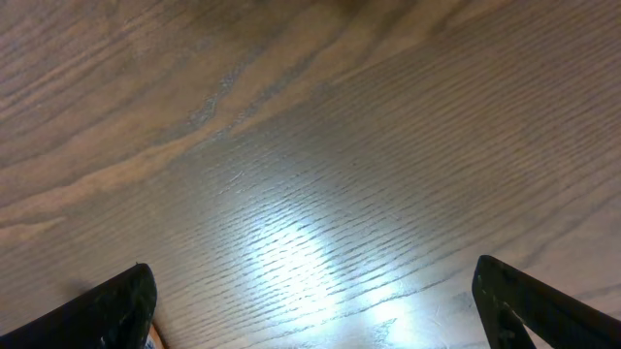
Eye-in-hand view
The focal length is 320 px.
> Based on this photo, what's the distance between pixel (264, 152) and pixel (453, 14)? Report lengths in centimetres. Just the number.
14.4
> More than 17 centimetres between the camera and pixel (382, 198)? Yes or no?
Yes.
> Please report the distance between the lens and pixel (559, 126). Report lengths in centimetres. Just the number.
20.1
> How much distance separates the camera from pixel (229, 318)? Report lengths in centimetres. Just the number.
24.7
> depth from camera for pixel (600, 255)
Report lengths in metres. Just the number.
0.224
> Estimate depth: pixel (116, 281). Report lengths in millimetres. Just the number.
80
